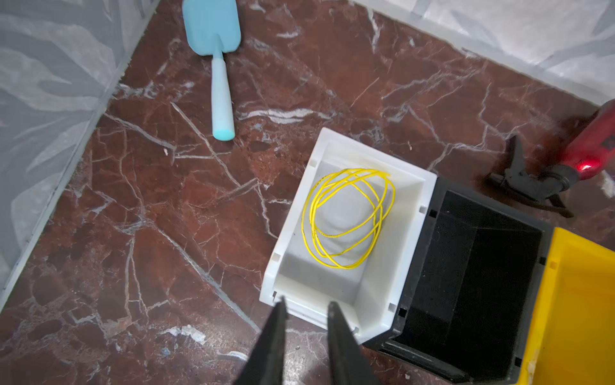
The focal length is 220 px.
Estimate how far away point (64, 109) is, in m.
0.299
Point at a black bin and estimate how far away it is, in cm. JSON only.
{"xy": [458, 332], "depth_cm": 25.7}
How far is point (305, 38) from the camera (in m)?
0.304
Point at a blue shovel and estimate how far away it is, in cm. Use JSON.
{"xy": [210, 16], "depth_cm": 28.6}
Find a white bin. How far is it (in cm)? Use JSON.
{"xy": [366, 287], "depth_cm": 25.1}
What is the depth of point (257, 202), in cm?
28.0
